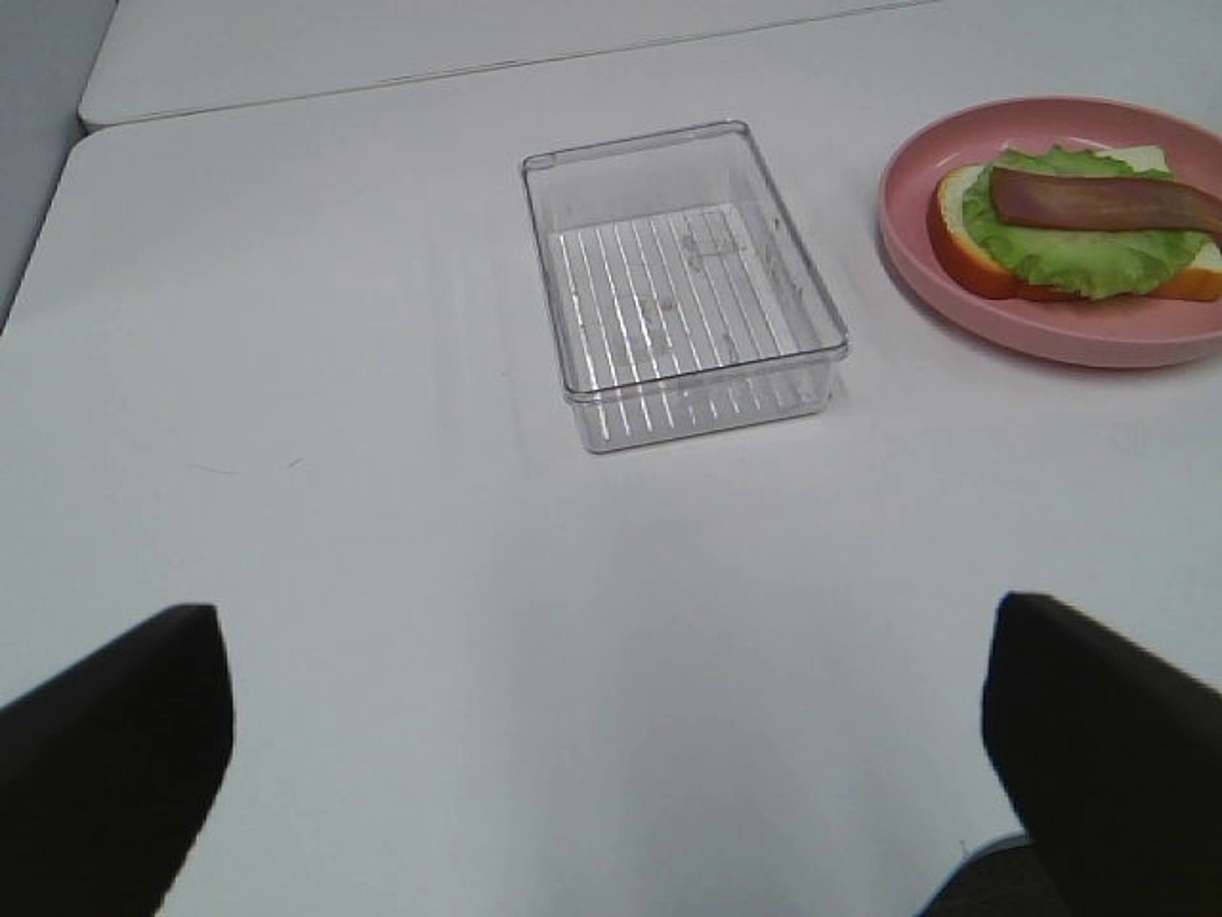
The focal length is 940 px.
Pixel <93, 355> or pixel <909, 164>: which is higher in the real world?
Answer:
pixel <909, 164>
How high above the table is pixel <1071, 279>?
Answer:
approx. 2.5 cm
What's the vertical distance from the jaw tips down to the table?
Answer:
approx. 24.8 cm
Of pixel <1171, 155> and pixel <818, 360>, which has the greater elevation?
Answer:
pixel <818, 360>
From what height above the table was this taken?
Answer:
approx. 36.1 cm
